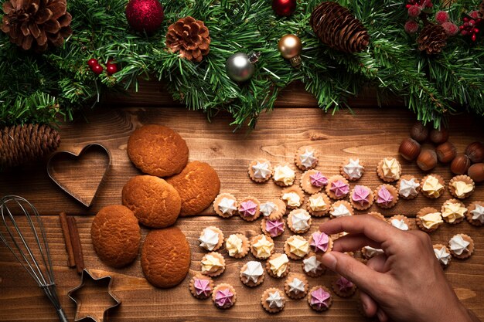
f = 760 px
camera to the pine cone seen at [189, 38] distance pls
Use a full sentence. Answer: Seen from the camera, the pine cone seen at [189, 38] lies at a depth of 78.3 centimeters.
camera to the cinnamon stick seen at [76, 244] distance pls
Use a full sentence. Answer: Seen from the camera, the cinnamon stick seen at [76, 244] lies at a depth of 82.5 centimeters.
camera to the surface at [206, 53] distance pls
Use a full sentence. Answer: Seen from the camera, the surface at [206, 53] lies at a depth of 79.4 centimeters.
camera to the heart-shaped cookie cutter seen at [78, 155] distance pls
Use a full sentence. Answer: Seen from the camera, the heart-shaped cookie cutter seen at [78, 155] lies at a depth of 83.5 centimeters.
